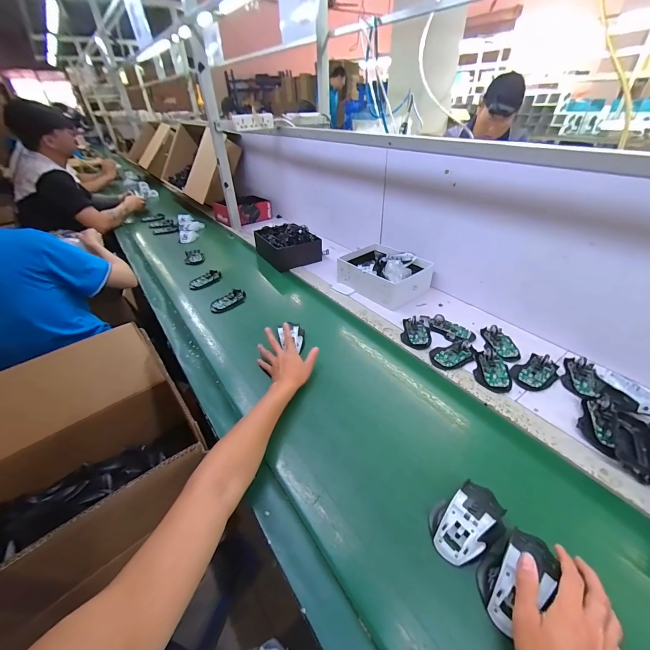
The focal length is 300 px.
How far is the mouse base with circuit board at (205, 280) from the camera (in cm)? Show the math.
Edge pixels: (189, 288), (221, 272)
Real size ≈ 12.0 cm
Apparent size = √((221 - 189)² + (288 - 272)²) = 36 px
Distance = focal length × real size / apparent size = 300 × 12.0 / 36 = 100.0 cm
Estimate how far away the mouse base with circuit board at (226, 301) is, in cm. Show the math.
Edge pixels: (211, 312), (245, 292)
Real size ≈ 11.9 cm
Apparent size = √((245 - 211)² + (312 - 292)²) = 39 px
Distance = focal length × real size / apparent size = 300 × 11.9 / 39 = 91.5 cm
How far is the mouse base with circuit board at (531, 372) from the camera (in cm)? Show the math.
Edge pixels: (510, 373), (558, 373)
Real size ≈ 10.3 cm
Apparent size = 558 - 510 = 48 px
Distance = focal length × real size / apparent size = 300 × 10.3 / 48 = 64.4 cm
